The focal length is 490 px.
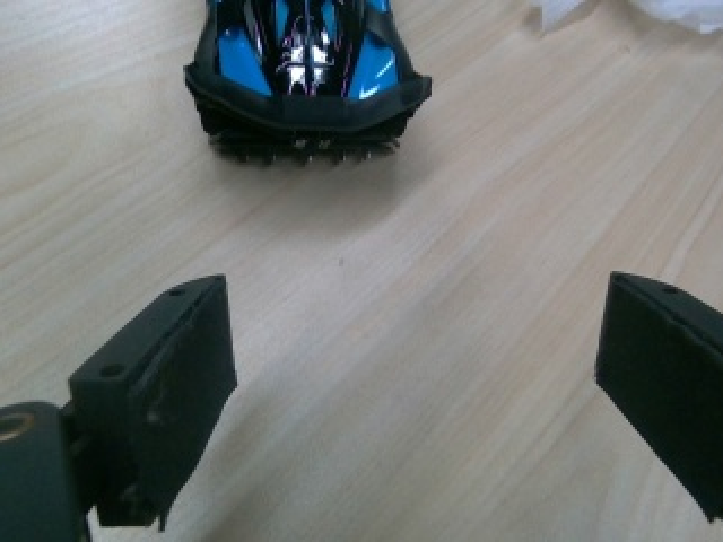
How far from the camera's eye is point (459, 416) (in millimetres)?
133

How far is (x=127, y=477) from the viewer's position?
0.064 m

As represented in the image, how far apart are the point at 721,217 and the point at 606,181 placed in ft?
0.151

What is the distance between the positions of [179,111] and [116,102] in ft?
0.067

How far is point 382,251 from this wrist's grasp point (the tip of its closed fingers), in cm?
4.2

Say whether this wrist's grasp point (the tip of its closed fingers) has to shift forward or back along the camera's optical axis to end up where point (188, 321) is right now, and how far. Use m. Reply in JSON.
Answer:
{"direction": "back", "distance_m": 0.034}

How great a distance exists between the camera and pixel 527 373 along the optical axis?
14.1 cm

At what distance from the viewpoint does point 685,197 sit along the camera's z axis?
18.2 centimetres

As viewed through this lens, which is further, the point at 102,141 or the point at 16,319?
the point at 102,141

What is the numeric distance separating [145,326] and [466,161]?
0.130 metres

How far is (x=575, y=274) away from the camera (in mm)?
159

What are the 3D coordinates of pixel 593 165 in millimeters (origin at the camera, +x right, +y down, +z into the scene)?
(87, -40, 183)

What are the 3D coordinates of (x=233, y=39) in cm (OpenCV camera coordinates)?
(-3.8, -6.8, 14.5)

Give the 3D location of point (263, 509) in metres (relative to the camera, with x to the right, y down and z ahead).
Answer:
(-0.023, 0.056, 0.116)

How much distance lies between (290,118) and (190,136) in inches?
1.96

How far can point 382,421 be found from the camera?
12.9cm

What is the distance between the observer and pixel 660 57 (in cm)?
22.1

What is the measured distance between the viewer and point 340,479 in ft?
0.398

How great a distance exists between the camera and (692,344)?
0.071m

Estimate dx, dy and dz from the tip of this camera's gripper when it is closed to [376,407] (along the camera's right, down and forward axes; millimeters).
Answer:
(-7, 29, 17)

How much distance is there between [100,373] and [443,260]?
4.32 inches

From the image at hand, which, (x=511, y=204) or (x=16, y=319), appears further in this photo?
(x=511, y=204)

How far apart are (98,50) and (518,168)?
15.5cm

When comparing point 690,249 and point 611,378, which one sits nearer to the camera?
point 611,378

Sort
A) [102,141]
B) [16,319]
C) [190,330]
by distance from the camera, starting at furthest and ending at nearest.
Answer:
[102,141]
[16,319]
[190,330]

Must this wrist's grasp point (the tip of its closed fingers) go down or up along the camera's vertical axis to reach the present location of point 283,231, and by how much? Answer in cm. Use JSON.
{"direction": "up", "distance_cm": 2.0}

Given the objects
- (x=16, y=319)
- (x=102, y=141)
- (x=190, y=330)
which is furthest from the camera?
(x=102, y=141)
